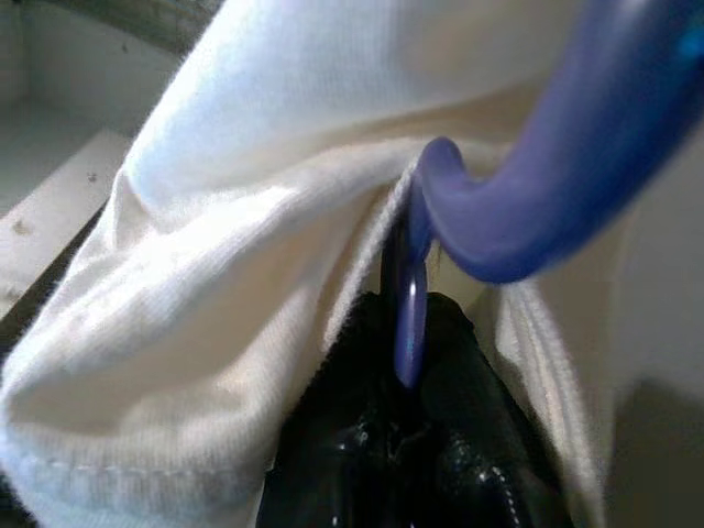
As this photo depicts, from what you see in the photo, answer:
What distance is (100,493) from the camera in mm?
58

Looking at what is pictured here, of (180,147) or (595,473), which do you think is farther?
(180,147)

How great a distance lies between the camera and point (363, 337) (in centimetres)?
6.9

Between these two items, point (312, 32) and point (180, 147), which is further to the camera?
point (180, 147)

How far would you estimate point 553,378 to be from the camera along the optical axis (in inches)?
2.62

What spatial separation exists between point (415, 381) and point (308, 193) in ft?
0.106

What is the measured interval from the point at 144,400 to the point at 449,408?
4.3cm

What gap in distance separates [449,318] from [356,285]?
0.057ft

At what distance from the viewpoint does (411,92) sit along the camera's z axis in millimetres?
71

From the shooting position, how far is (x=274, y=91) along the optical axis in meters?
0.073

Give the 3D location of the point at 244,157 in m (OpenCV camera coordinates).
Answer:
(-0.021, -0.020, 0.086)

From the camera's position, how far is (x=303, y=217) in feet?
0.223

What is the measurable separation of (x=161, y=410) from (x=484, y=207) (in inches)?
2.11

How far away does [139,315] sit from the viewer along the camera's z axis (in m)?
0.063

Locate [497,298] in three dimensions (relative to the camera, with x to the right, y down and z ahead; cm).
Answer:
(2.5, 0.7, 7.6)

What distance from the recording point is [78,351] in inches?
2.47

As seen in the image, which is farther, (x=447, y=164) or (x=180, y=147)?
(x=180, y=147)

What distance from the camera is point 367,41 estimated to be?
0.212ft

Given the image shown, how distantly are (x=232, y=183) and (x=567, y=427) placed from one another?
74mm

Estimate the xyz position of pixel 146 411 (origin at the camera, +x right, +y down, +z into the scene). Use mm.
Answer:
(-29, 21, 63)
